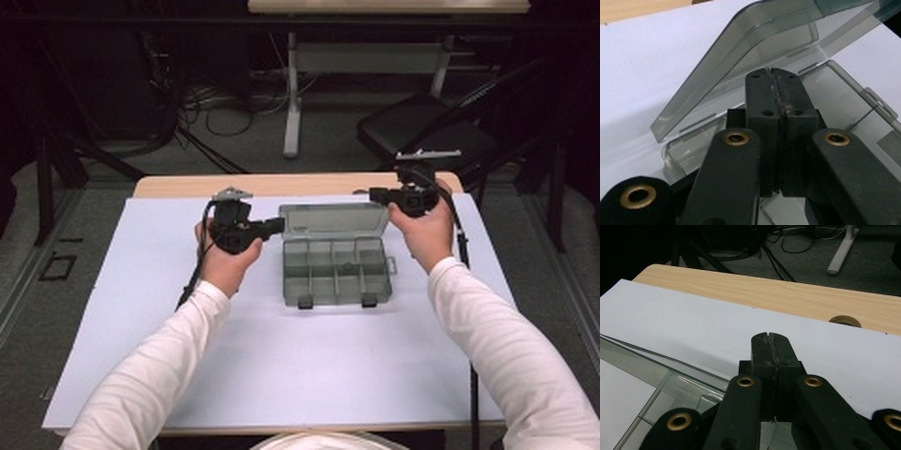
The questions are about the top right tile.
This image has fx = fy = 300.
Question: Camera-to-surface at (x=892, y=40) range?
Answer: Close to 46.0 cm.

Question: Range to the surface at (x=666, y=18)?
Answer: 32.1 cm, roughly.

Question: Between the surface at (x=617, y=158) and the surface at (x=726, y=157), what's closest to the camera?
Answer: The surface at (x=726, y=157), it seems.

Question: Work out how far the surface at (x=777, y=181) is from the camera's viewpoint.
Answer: 8.9 cm, roughly.

